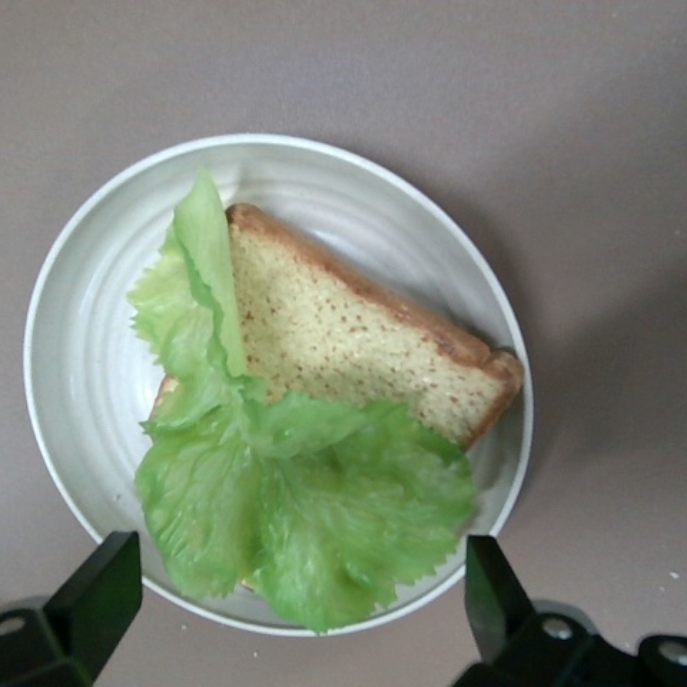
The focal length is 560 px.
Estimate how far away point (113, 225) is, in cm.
20.9
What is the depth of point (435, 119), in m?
0.199
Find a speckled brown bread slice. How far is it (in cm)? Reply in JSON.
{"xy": [362, 344], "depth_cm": 19.0}
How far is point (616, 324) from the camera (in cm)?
20.3
